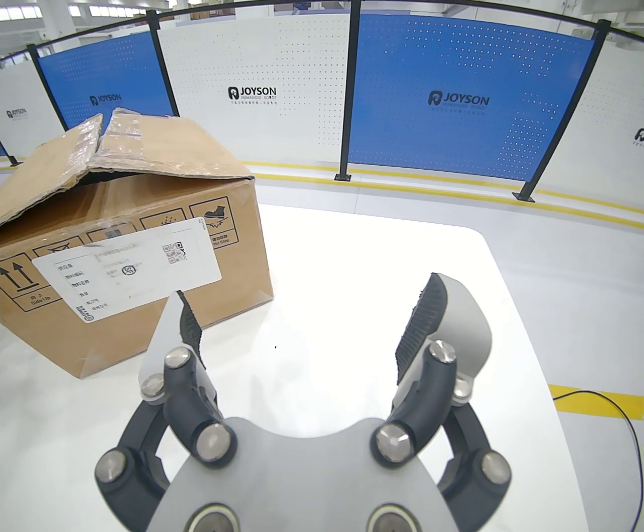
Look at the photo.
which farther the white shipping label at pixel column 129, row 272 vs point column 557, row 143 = point column 557, row 143
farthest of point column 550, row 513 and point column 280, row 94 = point column 280, row 94
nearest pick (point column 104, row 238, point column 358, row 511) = point column 358, row 511
